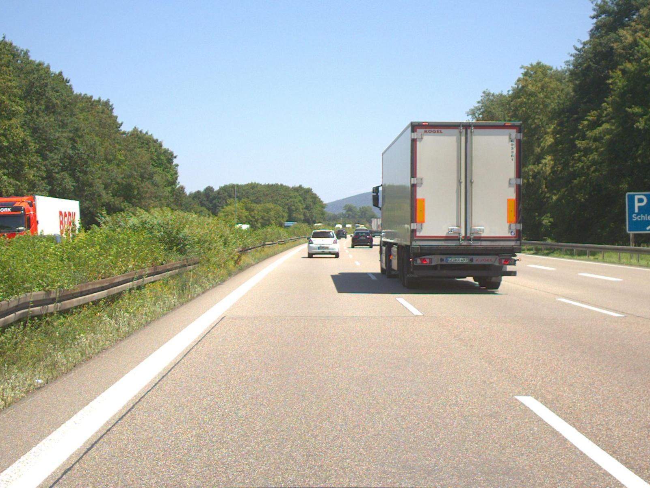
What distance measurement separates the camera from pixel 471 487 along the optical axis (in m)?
8.19

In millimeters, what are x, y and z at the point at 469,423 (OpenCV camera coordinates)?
(1137, 1404, 11002)

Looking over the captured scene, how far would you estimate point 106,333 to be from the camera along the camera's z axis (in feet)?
58.9

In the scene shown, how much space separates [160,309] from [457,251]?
963 cm

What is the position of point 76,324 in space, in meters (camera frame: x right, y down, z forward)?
(-3.21, 1.03, 18.02)

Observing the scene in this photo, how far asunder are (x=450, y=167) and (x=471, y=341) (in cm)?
1311

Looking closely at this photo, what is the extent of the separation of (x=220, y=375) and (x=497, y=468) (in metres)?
5.85

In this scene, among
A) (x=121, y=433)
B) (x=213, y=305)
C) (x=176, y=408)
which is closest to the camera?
(x=121, y=433)

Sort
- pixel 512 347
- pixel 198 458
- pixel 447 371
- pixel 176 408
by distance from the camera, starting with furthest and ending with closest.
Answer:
pixel 512 347 > pixel 447 371 > pixel 176 408 > pixel 198 458

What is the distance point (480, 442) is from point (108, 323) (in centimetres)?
1033

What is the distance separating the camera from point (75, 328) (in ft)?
57.5

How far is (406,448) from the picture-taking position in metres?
9.64

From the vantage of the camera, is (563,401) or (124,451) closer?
(124,451)

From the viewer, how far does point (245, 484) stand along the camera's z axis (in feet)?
27.2

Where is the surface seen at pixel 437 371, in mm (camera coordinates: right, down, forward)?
(1205, 1356, 14892)

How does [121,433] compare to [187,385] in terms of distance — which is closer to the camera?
[121,433]

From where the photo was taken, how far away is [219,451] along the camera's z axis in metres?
9.51

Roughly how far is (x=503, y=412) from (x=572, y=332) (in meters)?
9.08

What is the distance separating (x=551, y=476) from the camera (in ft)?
28.2

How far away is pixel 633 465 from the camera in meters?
9.12

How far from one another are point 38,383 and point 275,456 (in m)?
4.55

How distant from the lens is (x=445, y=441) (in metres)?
9.97

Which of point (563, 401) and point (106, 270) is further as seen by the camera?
point (106, 270)
